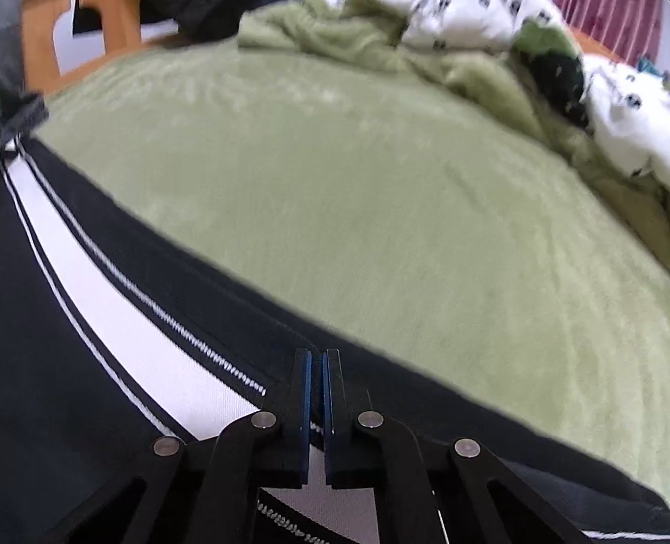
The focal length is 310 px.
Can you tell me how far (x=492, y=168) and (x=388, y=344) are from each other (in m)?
0.24

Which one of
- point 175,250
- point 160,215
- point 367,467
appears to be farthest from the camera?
point 160,215

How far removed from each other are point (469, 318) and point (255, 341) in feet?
0.40

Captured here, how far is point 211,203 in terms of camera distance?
206 mm

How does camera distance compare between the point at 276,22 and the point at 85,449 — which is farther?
the point at 276,22

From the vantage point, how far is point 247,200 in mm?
211

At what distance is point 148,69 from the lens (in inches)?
18.25

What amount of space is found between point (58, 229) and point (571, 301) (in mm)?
405

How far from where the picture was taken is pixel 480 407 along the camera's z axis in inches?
5.38

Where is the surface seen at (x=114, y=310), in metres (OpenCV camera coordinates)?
(-0.121, 0.021, 0.140)

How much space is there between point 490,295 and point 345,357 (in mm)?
105

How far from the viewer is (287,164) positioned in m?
0.24

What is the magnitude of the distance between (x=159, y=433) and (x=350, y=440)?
9.0 cm

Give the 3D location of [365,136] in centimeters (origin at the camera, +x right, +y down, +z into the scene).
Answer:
(3.2, -13.6, 29.1)

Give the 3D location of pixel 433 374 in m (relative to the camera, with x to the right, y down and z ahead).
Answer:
(0.051, 0.052, 0.147)

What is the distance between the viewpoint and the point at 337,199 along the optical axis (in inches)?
8.72

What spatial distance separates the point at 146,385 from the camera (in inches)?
4.65

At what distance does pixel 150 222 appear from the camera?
19.0 centimetres

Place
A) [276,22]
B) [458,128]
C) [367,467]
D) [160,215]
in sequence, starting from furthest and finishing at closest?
[276,22] > [458,128] > [160,215] > [367,467]

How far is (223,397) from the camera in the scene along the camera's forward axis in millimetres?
121

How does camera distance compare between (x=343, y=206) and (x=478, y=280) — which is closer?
(x=478, y=280)

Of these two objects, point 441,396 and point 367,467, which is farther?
point 441,396

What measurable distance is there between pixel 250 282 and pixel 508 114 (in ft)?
1.50
